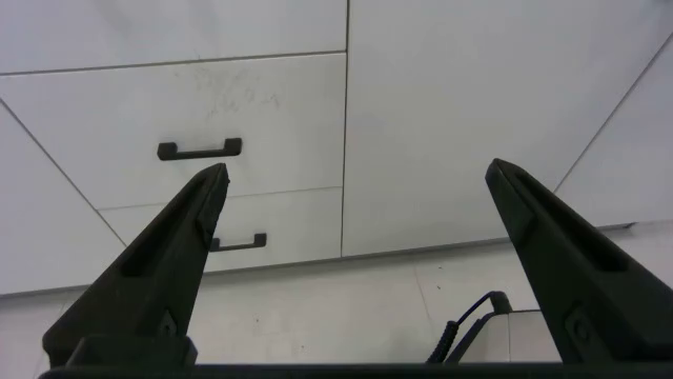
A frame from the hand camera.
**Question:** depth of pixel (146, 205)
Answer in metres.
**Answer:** That's 0.508 m.

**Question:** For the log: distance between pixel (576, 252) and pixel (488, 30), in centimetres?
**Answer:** Close to 36.1 cm.

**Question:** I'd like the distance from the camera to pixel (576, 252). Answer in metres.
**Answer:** Its depth is about 0.086 m.

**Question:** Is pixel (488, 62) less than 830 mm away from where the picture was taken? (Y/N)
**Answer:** Y.

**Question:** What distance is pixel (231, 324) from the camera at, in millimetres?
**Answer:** About 691 mm from the camera.

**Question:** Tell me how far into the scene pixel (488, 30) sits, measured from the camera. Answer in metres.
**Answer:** Looks like 0.371 m.

